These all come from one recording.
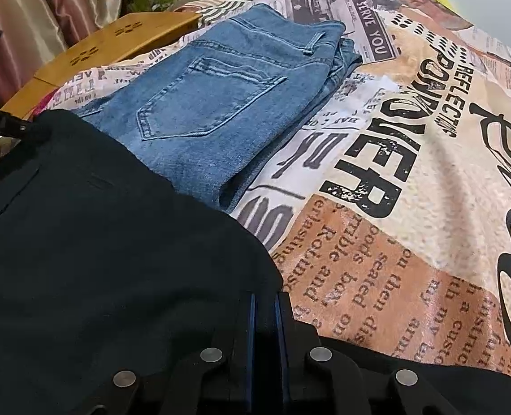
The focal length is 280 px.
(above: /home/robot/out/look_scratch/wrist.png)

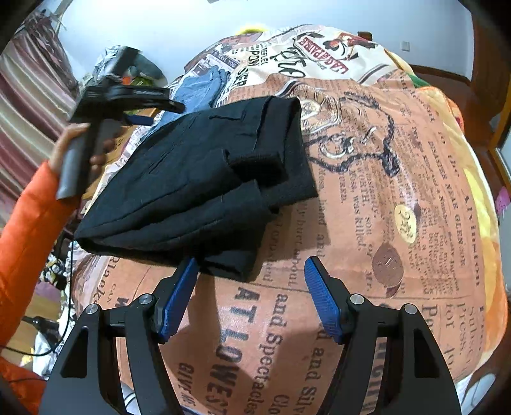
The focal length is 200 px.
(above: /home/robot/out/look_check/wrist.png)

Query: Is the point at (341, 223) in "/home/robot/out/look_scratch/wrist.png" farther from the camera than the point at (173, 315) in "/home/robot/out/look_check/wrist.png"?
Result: yes
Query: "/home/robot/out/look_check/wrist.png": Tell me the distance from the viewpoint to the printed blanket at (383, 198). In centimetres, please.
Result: 15.3cm
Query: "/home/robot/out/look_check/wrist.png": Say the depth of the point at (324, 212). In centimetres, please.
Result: 15.1cm
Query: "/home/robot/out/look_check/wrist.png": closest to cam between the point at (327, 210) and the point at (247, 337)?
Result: the point at (247, 337)
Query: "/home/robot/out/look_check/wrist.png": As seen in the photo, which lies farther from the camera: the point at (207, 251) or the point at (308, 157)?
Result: the point at (308, 157)
